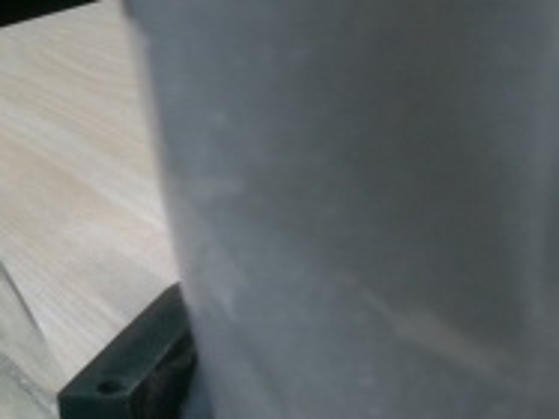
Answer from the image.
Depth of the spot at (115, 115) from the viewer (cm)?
38.6 cm

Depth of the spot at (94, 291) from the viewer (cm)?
24.8 cm

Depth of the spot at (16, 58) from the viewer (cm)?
50.8 cm

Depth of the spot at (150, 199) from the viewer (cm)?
29.8 cm

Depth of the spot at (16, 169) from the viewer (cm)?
35.4 cm

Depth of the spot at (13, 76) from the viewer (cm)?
47.5 cm

